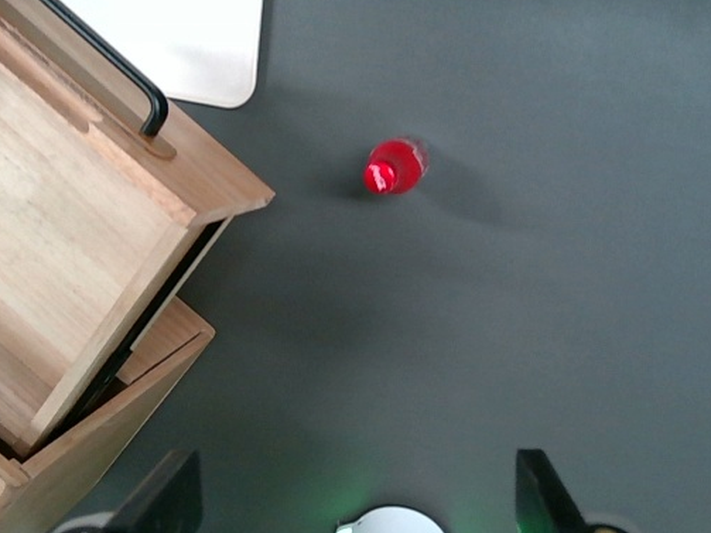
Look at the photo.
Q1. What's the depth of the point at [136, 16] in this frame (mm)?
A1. 657 millimetres

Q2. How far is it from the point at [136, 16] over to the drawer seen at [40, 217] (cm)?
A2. 28.9 centimetres

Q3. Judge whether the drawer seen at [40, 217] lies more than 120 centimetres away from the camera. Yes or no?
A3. No

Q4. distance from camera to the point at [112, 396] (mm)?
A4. 567 millimetres

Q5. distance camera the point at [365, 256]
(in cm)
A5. 67.9 centimetres

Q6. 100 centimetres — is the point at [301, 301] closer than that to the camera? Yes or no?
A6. Yes

